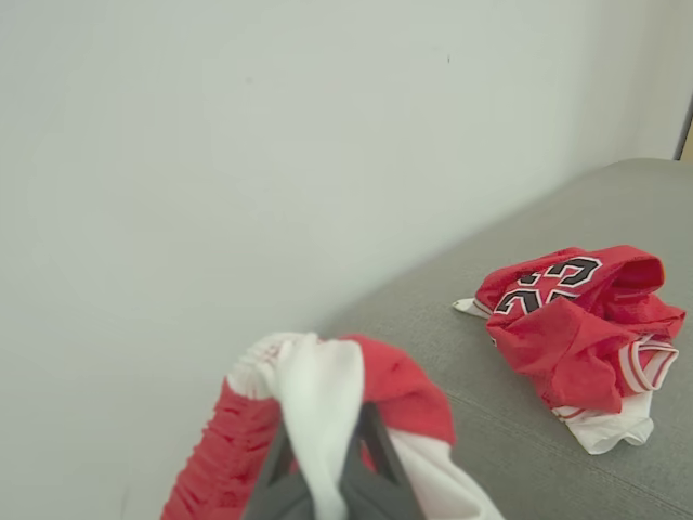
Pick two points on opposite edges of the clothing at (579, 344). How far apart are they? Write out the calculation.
Real size ~ 15.5 cm
Opposite edges: (535, 386), (661, 269)
Size in the image = sqrt((661 - 535)**2 + (386 - 269)**2) = 172 px
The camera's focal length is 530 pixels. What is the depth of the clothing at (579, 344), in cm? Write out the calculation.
Depth = focal length * real size / size in the image = 530 * 15.5 / 172 = 47.8 cm
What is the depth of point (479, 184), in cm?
92.4
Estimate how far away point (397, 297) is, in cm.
69.2
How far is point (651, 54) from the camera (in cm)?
127.3
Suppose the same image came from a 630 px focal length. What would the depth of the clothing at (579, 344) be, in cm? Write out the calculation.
Depth = focal length * real size / size in the image = 630 * 15.5 / 172 = 56.8 cm
